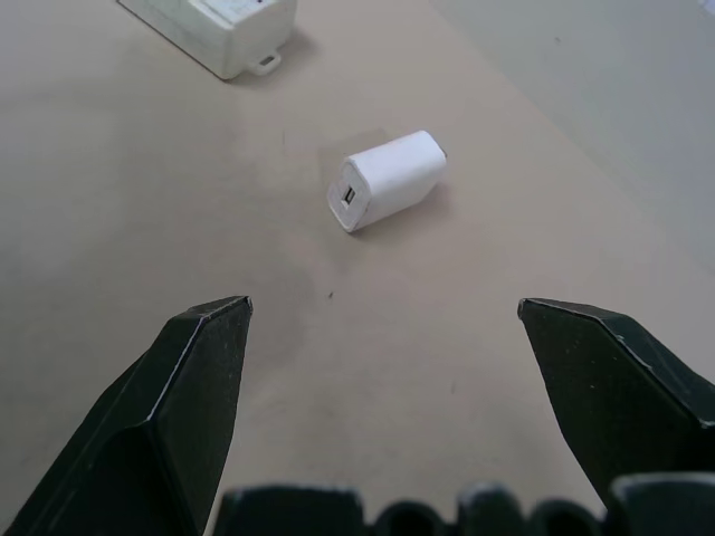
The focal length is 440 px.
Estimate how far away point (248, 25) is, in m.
0.213
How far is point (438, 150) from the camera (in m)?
0.205
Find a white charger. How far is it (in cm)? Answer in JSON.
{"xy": [383, 179], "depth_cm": 18.7}
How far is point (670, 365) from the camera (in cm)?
6.4
